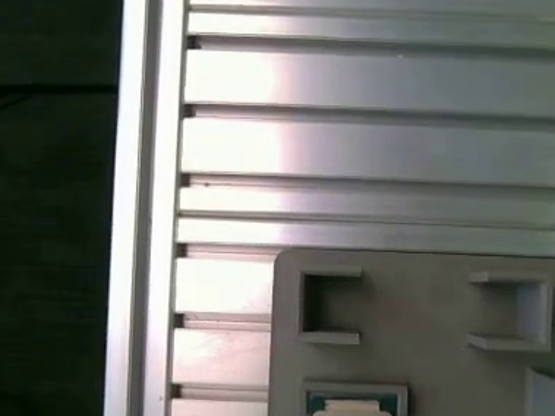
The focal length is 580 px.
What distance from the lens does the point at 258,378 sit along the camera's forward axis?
32.3cm

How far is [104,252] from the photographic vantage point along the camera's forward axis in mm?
1207

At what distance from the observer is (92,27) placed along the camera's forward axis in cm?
127.1

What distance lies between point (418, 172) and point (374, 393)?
126mm

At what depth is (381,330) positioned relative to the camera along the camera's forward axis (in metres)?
0.313

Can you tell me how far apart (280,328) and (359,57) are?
0.161 m

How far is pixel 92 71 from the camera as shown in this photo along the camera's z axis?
1258mm

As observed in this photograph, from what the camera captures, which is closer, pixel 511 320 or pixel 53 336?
pixel 511 320

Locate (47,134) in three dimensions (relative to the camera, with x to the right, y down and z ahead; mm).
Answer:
(-464, -147, 1249)

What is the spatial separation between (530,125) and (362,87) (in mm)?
99

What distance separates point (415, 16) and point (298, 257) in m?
0.154

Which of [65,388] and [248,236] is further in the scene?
[65,388]

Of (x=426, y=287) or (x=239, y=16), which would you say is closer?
(x=426, y=287)

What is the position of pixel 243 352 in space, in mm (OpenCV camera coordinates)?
(-19, 82, 326)

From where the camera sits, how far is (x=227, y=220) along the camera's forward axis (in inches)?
13.28

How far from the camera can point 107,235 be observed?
121.2 cm

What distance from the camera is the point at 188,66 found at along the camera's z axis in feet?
1.146
